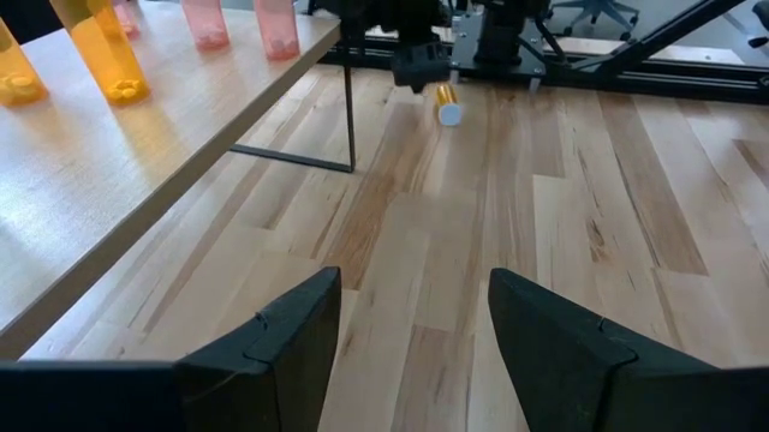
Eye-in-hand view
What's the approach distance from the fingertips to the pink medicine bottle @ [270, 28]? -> 16.7 cm
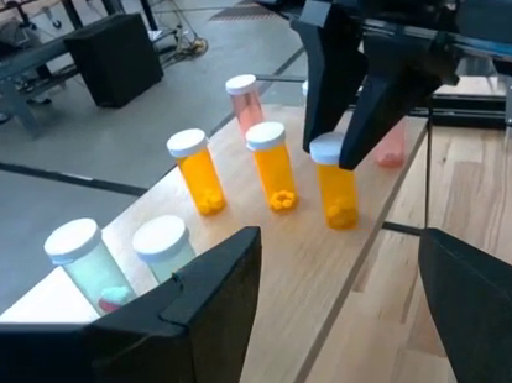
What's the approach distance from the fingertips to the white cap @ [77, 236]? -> 8.9 cm
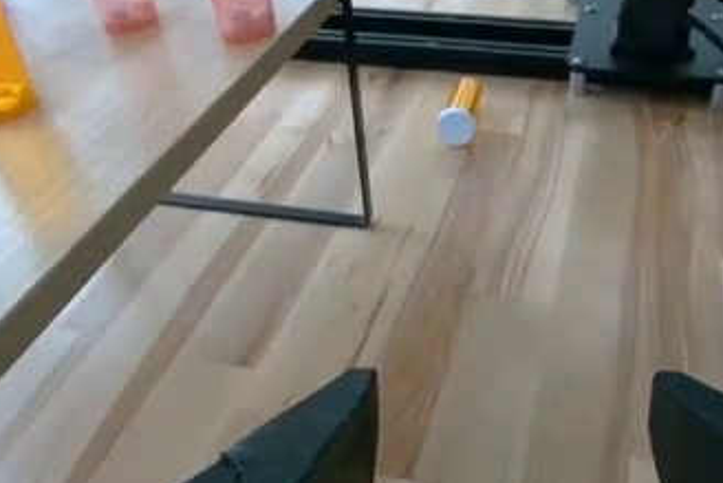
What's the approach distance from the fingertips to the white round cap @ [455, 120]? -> 39.9 cm
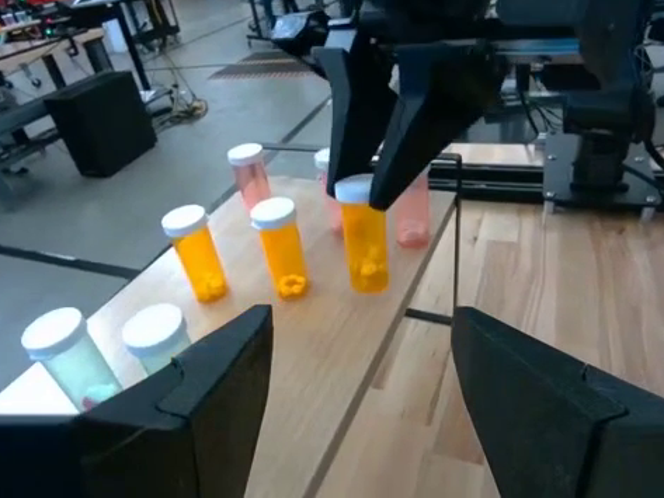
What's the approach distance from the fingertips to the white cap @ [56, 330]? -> 8.6 cm
